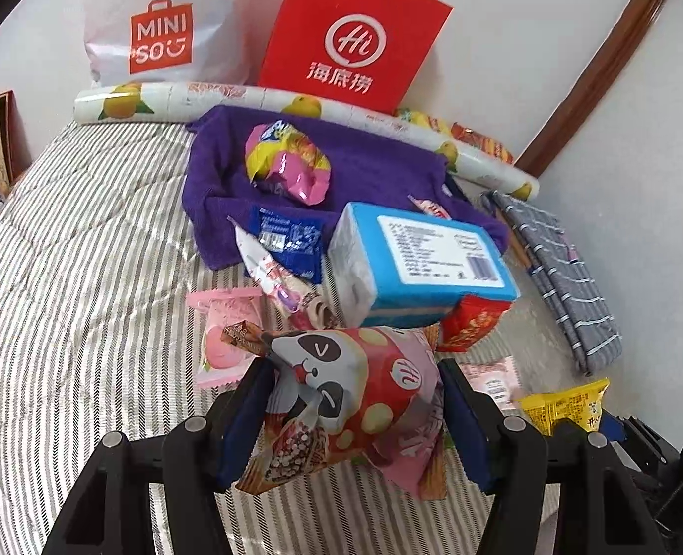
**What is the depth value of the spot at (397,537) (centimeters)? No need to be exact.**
Maybe 14 cm.

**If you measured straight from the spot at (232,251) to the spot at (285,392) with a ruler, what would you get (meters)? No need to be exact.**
Estimated: 0.15 m.

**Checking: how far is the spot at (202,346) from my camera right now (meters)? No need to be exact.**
The spot at (202,346) sits about 0.18 m away.

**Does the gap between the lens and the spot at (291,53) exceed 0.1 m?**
yes

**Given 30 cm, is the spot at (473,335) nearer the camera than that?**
yes

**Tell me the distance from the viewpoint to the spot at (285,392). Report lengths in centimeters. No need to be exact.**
The depth is 9 cm.

